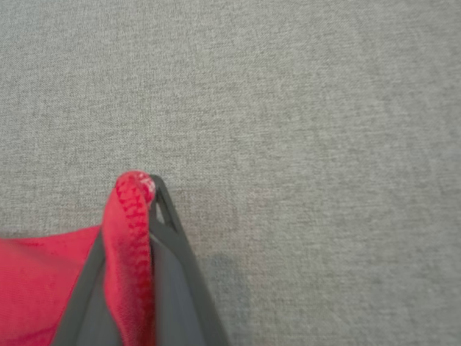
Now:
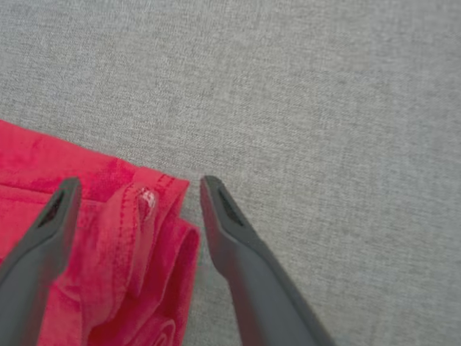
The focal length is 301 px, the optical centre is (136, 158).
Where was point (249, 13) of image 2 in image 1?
[220, 206]
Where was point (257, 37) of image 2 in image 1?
[241, 240]
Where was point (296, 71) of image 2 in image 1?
[310, 280]
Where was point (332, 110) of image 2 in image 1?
[379, 330]
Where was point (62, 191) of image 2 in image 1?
moved
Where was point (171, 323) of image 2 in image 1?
out of view
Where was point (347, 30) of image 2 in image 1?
[355, 200]
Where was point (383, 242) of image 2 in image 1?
out of view
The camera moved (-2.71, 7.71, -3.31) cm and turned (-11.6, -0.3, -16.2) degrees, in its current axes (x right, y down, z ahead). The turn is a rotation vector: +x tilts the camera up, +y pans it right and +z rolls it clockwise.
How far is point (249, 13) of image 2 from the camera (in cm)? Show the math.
Same point in image 1: (220, 206)
Lens distortion: small
Corrected for the turn = (220, 206) rotated by (11.6, 0.3, 16.2) degrees = (212, 167)
Shift in y = 167 - 13 = 154 px
Pixels from centre = 167 - 158 = 9 px
Depth = (focal length · move down - pixels from centre · move ahead) / shift = (301 · 7.71 - 9 · (-3.31)) / 154 = (2320.71 - (-29.79)) / 154 = 2350.5 / 154 = 15.3 cm
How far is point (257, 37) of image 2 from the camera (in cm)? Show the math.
Same point in image 1: (241, 240)
Lens distortion: small
Corrected for the turn = (241, 240) rotated by (11.6, 0.3, 16.2) degrees = (221, 203)
Shift in y = 203 - 37 = 166 px
Pixels from centre = 203 - 158 = 45 px
Depth = (focal length · move down - pixels from centre · move ahead) / shift = (301 · 7.71 - 45 · (-3.31)) / 166 = (2320.71 - (-148.95)) / 166 = 2469.66 / 166 = 14.9 cm
